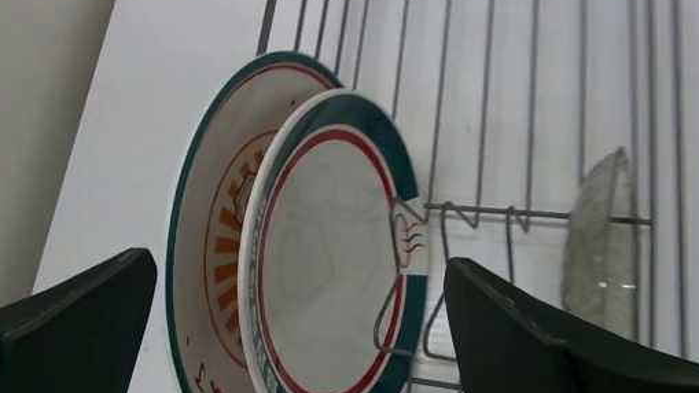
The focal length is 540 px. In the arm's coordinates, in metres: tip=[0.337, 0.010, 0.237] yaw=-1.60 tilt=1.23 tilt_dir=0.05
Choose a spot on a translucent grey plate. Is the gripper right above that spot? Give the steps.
Translucent grey plate: at (598, 292)
Going straight down, the gripper lands at: (369, 330)
Error right in the image ~ 0.100 m
Error up in the image ~ 0.004 m
Image right, in the arm's axes = (cos(yaw), sin(yaw)) = (cos(-1.60), sin(-1.60)) = (-0.029, -1.000)
Image up, in the arm's axes = (-sin(yaw), cos(yaw)) = (1.000, -0.029)
Move = error right * image right + error up * image up = 0.100 * (-0.029, -1.000) + 0.004 * (1.000, -0.029) = (0.001, -0.100) m
New position = tip + move = (0.337, 0.010) + (0.001, -0.100) = (0.338, -0.090) m
Length of the move = sqrt(0.001**2 + (-0.100)**2) = 0.100 m
Lined up (within 0.02 m)? 0.100 >= 0.02, so no
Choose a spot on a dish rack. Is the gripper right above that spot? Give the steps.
Dish rack: at (536, 37)
Going straight down, the gripper lands at: (369, 330)
Error right in the image ~ 0.121 m
Error up in the image ~ 0.211 m
Image right, in the arm's axes = (cos(yaw), sin(yaw)) = (cos(-1.60), sin(-1.60)) = (-0.029, -1.000)
Image up, in the arm's axes = (-sin(yaw), cos(yaw)) = (1.000, -0.029)
Move = error right * image right + error up * image up = 0.121 * (-0.029, -1.000) + 0.211 * (1.000, -0.029) = (0.207, -0.127) m
New position = tip + move = (0.337, 0.010) + (0.207, -0.127) = (0.544, -0.117) m
Length of the move = sqrt(0.207**2 + (-0.127)**2) = 0.243 m
Lined up (within 0.02 m)? 0.243 >= 0.02, so no
